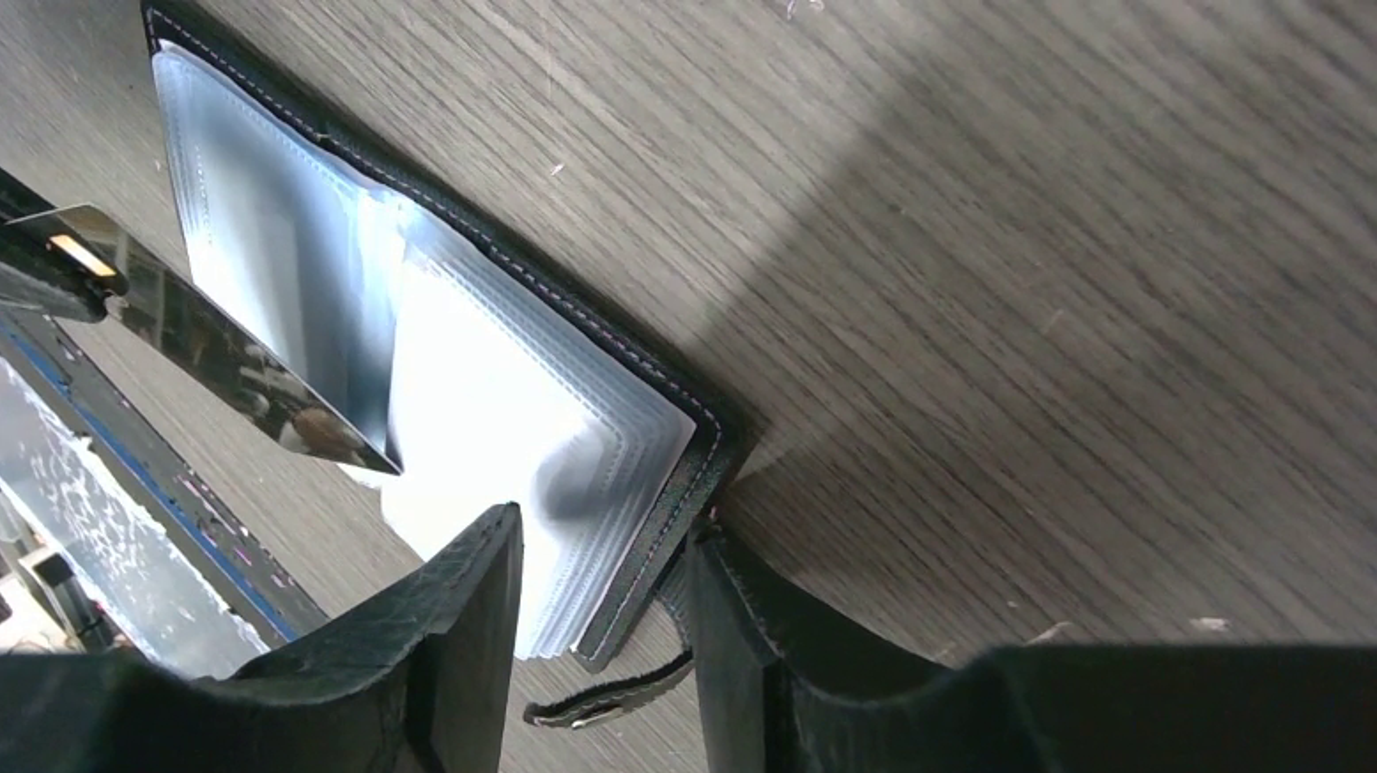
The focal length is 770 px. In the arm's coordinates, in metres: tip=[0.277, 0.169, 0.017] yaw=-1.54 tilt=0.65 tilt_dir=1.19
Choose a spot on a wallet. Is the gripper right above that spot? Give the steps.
Wallet: at (519, 398)
Where the gripper would land: (602, 526)
Offset right in the image ≈ -0.018 m
Offset up in the image ≈ 0.023 m
Image right, in the arm's axes = (cos(yaw), sin(yaw)) = (cos(-1.54), sin(-1.54)) = (0.031, -1.000)
Image up, in the arm's axes = (-sin(yaw), cos(yaw)) = (1.000, 0.031)
Move = offset right * image right + offset up * image up = -0.018 * (0.031, -1.000) + 0.023 * (1.000, 0.031) = (0.022, 0.019) m
New position = tip + move = (0.277, 0.169) + (0.022, 0.019) = (0.299, 0.188) m
Distance to move = sqrt(0.022^2 + 0.019^2) = 0.029 m
Lined up (within 0.02 m)? 0.029 >= 0.02, so no
